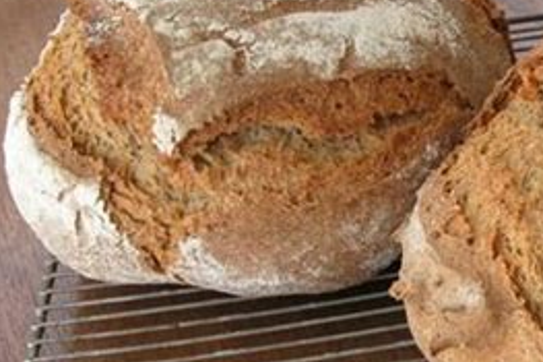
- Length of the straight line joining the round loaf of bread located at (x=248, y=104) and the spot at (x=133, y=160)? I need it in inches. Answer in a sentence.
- The Euclidean distance from the round loaf of bread located at (x=248, y=104) to the spot at (x=133, y=160) measures 2.2 in.
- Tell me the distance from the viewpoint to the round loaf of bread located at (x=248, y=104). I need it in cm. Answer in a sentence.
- The camera is separated from the round loaf of bread located at (x=248, y=104) by 78.5 cm.
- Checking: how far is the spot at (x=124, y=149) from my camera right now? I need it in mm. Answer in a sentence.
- The z-distance from the camera to the spot at (x=124, y=149) is 801 mm.
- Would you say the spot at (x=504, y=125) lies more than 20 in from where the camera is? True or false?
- true
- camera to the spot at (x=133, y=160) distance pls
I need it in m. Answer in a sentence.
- In this image, the depth of the spot at (x=133, y=160) is roughly 0.800 m.
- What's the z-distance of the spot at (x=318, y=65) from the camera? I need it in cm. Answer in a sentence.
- Relative to the camera, the spot at (x=318, y=65) sits at a depth of 79.4 cm.
